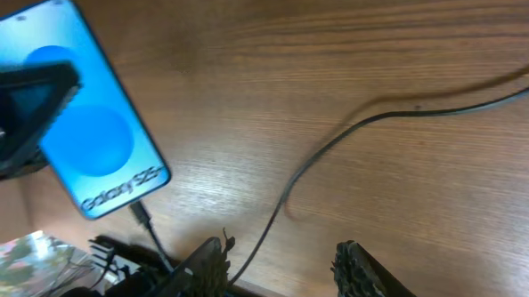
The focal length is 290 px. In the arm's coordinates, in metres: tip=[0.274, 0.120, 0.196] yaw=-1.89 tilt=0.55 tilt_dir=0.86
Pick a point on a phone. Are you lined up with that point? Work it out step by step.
Phone: pixel (98, 147)
Going straight down, the gripper lands at: (391, 142)
Offset right in the picture ≈ -0.186 m
Offset up in the picture ≈ 0.005 m
Picture right, in the arm's axes = (cos(yaw), sin(yaw)) = (cos(-1.89), sin(-1.89)) = (-0.314, -0.949)
Picture up, in the arm's axes = (-sin(yaw), cos(yaw)) = (0.949, -0.314)
Move = offset right × picture right + offset up × picture up = -0.186 × (-0.314, -0.949) + 0.005 × (0.949, -0.314) = (0.063, 0.175) m
Target = tip + move = (0.274, 0.120) + (0.063, 0.175) = (0.337, 0.295) m
Length of the move = √(0.063² + 0.175²) = 0.186 m
Lined up (within 0.02 m)? 0.186 ≥ 0.02, so no
